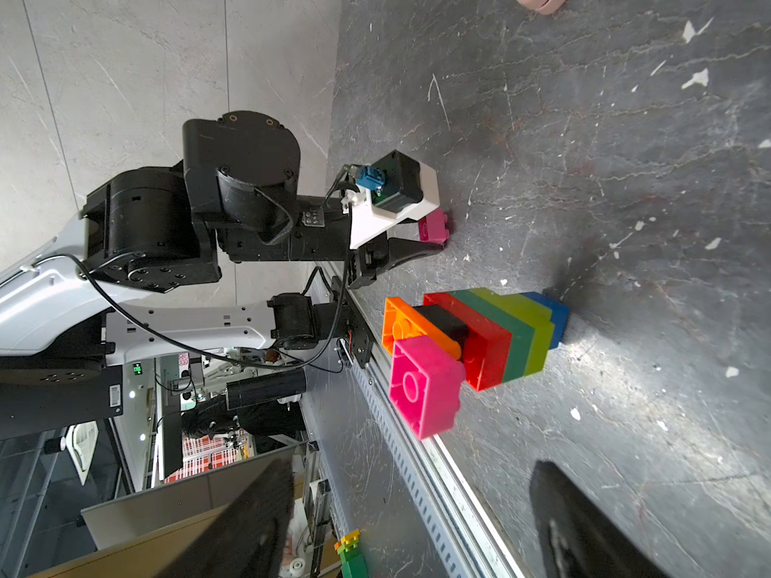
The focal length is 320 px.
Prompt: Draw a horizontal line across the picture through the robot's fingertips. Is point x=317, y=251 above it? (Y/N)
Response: Y

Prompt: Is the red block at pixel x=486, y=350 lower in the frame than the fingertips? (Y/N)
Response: N

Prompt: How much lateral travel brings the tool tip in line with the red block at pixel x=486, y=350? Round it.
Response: right: 4 cm

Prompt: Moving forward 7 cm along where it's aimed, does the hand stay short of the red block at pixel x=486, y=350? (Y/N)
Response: Y

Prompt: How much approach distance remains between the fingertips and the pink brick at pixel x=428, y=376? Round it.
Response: 6 cm

